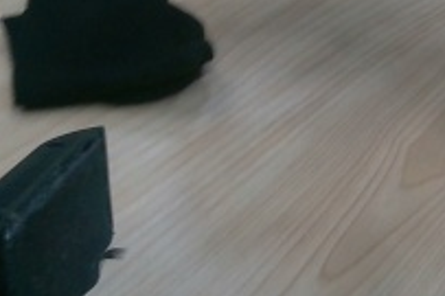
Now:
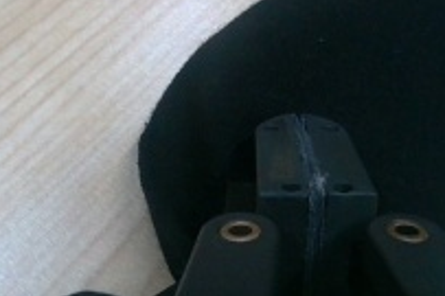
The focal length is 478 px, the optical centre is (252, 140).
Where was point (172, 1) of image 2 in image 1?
[250, 172]
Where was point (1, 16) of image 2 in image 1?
[138, 174]
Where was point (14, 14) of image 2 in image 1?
[146, 173]
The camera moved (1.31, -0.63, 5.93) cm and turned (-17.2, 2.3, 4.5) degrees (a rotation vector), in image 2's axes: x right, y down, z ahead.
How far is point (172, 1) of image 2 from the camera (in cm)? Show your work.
In image 1: (250, 172)
Lens distortion: small
Corrected for the turn = (250, 172) rotated by (17.2, -2.3, -4.5) degrees = (227, 27)
Shift in x = 227 − 172 = 55 px
Pixels from centre = 227 − 252 = -25 px
Depth = (focal length × move right − pixels from centre × move ahead) / shift = (478 × 1.31 − (-25) × 5.93) / 55 = (626.18 − (-148.25)) / 55 = 774.43 / 55 = 14.1 cm
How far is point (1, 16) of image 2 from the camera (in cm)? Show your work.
In image 1: (138, 174)
Lens distortion: small
Corrected for the turn = (138, 174) rotated by (17.2, -2.3, -4.5) degrees = (112, 38)
Shift in x = 112 − 1 = 111 px
Pixels from centre = 112 − 252 = -140 px
Depth = (focal length × move right − pixels from centre × move ahead) / shift = (478 × 1.31 − (-140) × 5.93) / 111 = (626.18 − (-830.2)) / 111 = 1456.38 / 111 = 13.1 cm
